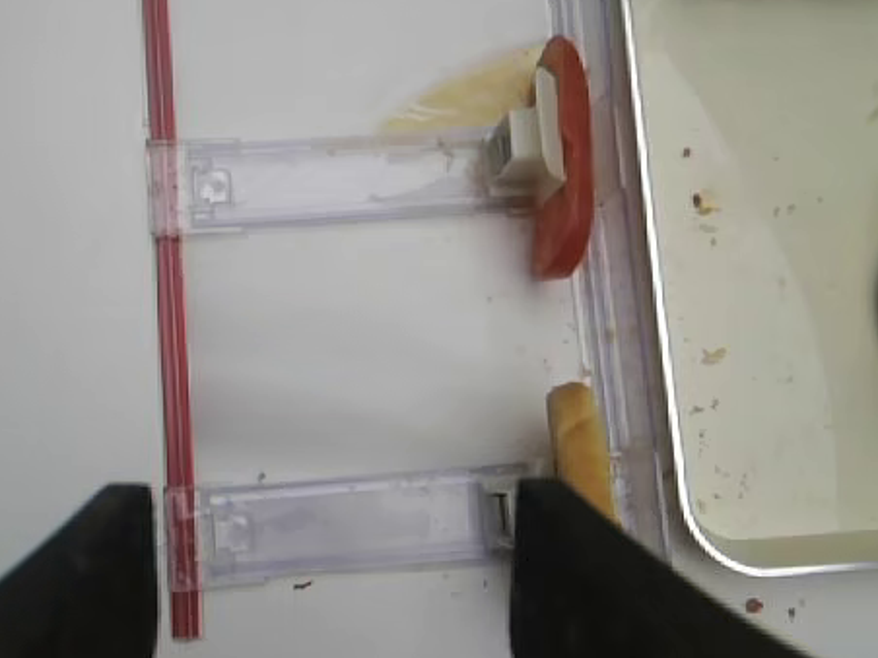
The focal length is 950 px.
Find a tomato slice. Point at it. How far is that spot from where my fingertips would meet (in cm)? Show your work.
Where the fingertips would meet: at (336, 549), depth ~ 12.1 cm
Tomato slice: at (566, 218), depth ~ 33.3 cm
Ahead = object depth - fingertip depth = 33.3 - 12.1 = 21.2 cm
Right of the fingertips ~ 8.2 cm
Down from the fingertips ~ -6.7 cm
Distance = sqrt(ahead**2 + right**2 + down**2) = sqrt(21.2**2 + 8.2**2 + (-6.7)**2) = 23.7 cm
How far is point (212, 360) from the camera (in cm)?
37.1
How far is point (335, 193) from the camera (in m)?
0.38
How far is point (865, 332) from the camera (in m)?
0.37
